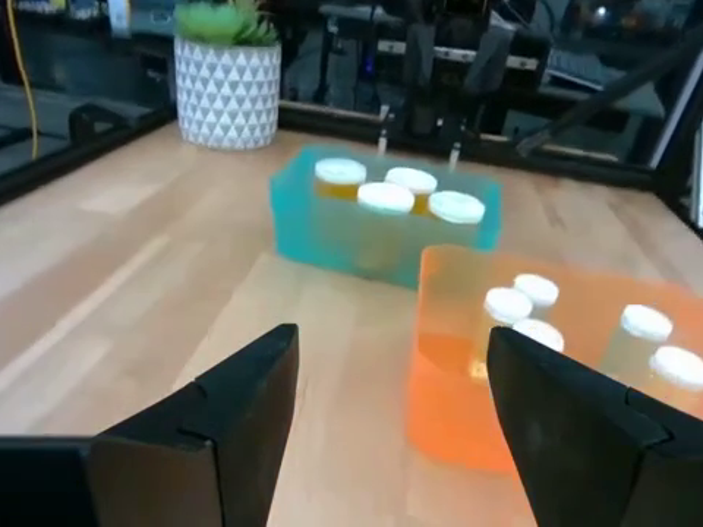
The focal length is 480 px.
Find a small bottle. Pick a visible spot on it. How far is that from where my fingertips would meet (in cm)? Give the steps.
Where the fingertips would meet: pixel (396, 351), depth ≈ 11.0 cm
Small bottle: pixel (340, 173), depth ≈ 40.6 cm
Ahead = object depth - fingertip depth = 40.6 - 11.0 = 29.6 cm
Right of the fingertips ≈ -2.0 cm
Down from the fingertips ≈ -10.0 cm
Total distance = √(ahead² + right² + down²) = √(29.6² + (-2.0)² + (-10.0)²) = 31.3 cm
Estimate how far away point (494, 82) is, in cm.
49.4
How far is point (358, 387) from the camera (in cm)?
29.0
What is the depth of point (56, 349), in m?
0.282
